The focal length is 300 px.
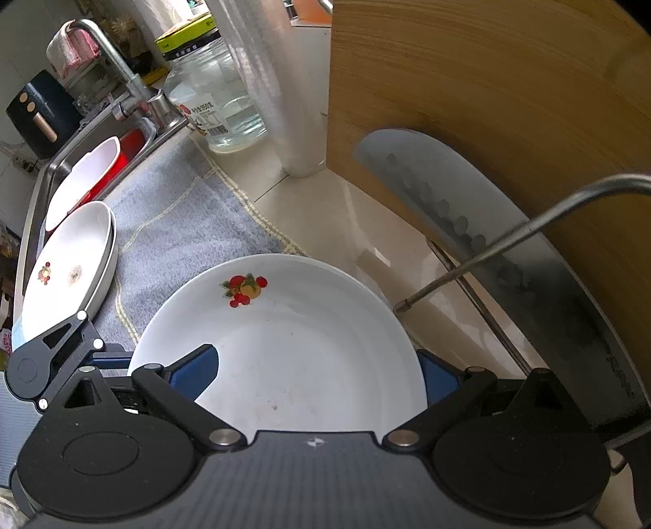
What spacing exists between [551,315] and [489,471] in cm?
7.1

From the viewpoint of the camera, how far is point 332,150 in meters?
0.16

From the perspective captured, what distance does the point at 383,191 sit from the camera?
0.14 m

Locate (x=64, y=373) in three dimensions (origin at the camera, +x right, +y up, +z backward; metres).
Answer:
(-0.167, -0.063, -0.142)

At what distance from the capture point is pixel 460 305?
0.17 metres

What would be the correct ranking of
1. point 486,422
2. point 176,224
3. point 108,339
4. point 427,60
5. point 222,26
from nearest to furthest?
point 486,422 → point 427,60 → point 222,26 → point 108,339 → point 176,224

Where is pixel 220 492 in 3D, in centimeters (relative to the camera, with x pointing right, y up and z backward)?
(-1.5, -3.3, -3.7)

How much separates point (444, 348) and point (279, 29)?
22.0 cm

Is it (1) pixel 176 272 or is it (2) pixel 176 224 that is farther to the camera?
(2) pixel 176 224

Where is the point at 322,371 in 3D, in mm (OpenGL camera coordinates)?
(4, -53, -167)

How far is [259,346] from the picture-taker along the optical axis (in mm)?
186

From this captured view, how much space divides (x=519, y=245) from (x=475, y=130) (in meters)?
0.04

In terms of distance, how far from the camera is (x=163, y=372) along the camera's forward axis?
0.304 ft

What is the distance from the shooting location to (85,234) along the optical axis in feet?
0.95

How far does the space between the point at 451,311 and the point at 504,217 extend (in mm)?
94

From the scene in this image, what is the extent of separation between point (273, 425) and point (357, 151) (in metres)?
0.16

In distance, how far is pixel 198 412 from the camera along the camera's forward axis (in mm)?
65

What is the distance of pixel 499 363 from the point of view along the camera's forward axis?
0.15 metres

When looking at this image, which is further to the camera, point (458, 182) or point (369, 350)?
point (369, 350)

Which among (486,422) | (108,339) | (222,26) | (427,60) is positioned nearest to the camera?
(486,422)

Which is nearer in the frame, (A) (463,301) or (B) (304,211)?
(A) (463,301)

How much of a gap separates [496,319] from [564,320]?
0.08 m

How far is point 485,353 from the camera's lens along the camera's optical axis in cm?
15.1
